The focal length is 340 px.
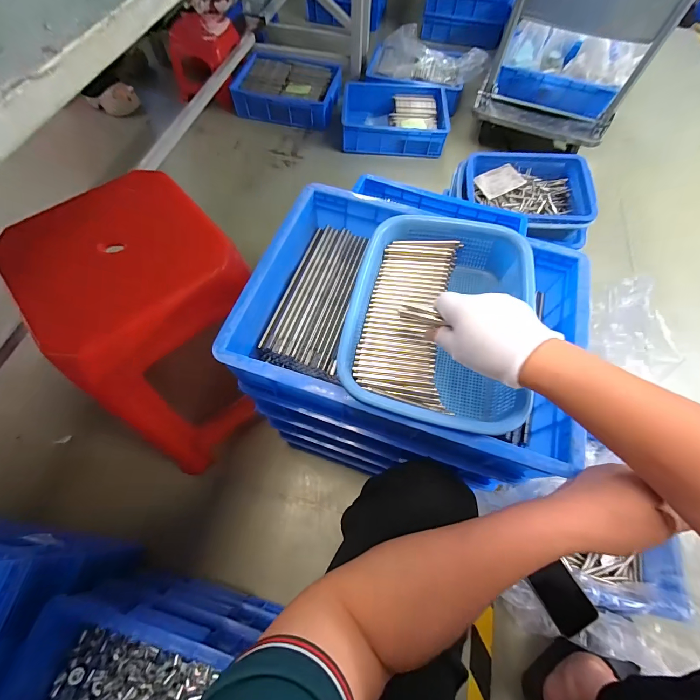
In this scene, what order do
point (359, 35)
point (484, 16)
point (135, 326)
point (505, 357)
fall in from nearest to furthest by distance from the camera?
point (505, 357) < point (135, 326) < point (359, 35) < point (484, 16)

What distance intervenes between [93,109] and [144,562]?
160.4cm

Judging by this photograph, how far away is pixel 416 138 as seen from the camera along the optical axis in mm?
1244

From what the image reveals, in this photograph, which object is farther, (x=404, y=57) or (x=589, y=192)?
(x=404, y=57)

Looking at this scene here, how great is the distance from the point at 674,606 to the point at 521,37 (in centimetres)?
154.2

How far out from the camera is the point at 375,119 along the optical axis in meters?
1.394

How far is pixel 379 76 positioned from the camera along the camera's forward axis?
4.407ft

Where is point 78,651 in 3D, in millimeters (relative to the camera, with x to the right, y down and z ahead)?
(-368, 409, 456)

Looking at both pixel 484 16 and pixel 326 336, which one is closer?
pixel 326 336

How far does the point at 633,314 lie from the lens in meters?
0.728

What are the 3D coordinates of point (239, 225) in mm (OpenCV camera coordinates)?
(-397, -448, 1211)

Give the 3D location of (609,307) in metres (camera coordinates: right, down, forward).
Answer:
(0.632, -0.103, 0.818)

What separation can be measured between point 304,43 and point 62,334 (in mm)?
1708

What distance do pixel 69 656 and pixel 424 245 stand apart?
0.744 meters

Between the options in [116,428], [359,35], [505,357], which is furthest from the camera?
[359,35]

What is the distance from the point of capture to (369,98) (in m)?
1.352

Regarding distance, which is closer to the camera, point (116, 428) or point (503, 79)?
point (116, 428)

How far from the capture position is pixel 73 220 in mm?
508

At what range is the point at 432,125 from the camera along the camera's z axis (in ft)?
4.265

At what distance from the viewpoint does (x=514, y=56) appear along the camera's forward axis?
1126 mm

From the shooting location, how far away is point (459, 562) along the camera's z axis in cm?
28.8

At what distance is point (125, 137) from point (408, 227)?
1.454 metres

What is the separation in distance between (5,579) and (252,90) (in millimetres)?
1593
